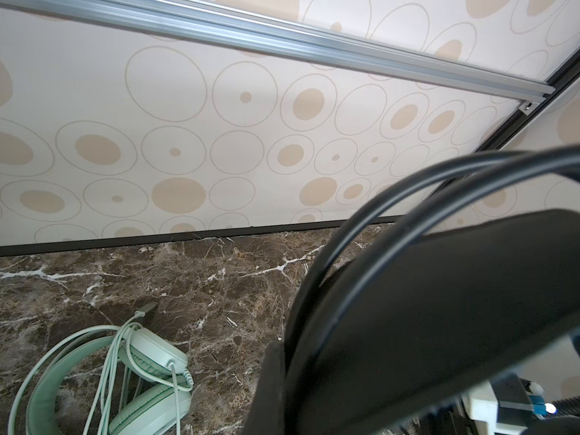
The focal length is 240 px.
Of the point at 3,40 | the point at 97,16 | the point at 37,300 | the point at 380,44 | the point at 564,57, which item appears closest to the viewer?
the point at 97,16

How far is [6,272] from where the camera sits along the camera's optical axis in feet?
1.44

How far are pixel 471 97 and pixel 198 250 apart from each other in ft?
2.21

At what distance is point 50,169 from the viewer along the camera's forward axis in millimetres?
391

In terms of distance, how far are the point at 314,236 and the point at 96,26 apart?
0.55 meters

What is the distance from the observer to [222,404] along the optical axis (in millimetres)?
419

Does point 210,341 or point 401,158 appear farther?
point 401,158

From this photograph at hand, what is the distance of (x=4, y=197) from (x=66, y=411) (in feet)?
1.10

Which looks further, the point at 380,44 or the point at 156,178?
the point at 156,178

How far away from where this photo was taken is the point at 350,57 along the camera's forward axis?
1.149ft

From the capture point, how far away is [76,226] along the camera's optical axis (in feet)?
1.62

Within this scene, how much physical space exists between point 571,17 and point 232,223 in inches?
29.93

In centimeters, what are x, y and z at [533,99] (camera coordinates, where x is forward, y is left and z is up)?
(52.5, -52.8, 23.8)

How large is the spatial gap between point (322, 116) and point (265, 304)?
1.251 ft

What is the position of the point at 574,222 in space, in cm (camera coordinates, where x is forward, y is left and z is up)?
(6.9, -8.1, -0.1)

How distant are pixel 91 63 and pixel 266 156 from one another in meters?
0.28

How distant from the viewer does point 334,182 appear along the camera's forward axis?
0.63m

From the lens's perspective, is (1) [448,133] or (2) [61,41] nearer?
(2) [61,41]

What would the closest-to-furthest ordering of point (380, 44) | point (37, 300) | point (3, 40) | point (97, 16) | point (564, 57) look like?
point (97, 16)
point (3, 40)
point (380, 44)
point (37, 300)
point (564, 57)

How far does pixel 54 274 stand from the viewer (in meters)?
0.46

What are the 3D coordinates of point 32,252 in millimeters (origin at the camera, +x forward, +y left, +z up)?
(480, 509, -64)

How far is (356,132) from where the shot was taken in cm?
51.2

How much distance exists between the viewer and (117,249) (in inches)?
20.27
